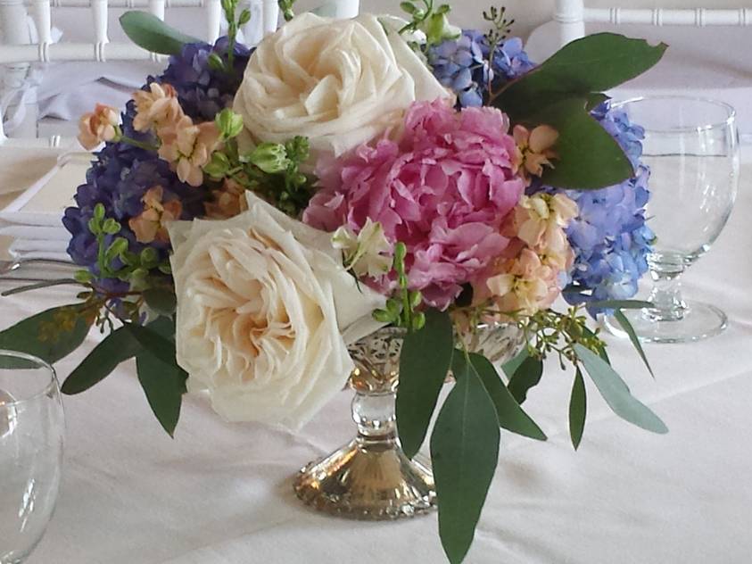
gripper aperture needed for the white rose seen at [266, 314] in cm? Digits only.
10.5
Guess the length of the drinking glass seen at [683, 205]. Report lengths in cm. Digits only.
16.9
Roughly how long would you say the gold compote vase seen at [376, 438] is in cm? Digits only.
14.0
Need depth of the gold compote vase seen at [376, 438] from the camera. Report lengths in cm. Digits only.
107.6
wondering how long the blue hydrangea seen at [144, 166] is
Report lengths in cm. Digits only.
14.4
What's the depth of the blue hydrangea seen at [144, 166] in this frame in cm? Digits only.
96.4
closer to camera: the white rose seen at [266, 314] or the drinking glass seen at [683, 205]?
white rose
